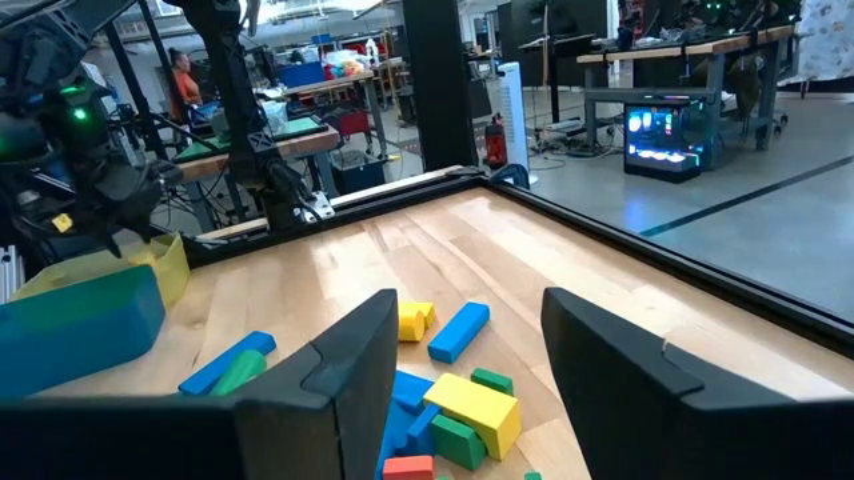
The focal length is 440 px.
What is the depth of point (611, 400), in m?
0.07
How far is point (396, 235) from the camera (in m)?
0.68
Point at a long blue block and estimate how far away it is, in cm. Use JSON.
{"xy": [455, 338], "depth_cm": 38.7}
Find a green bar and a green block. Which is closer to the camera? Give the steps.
Green bar: at (247, 367), depth: about 38.6 cm
Green block: at (461, 447), depth: about 27.6 cm
Comparison: 27.6 < 38.6
Closer to the camera: green block
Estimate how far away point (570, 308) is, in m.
0.09
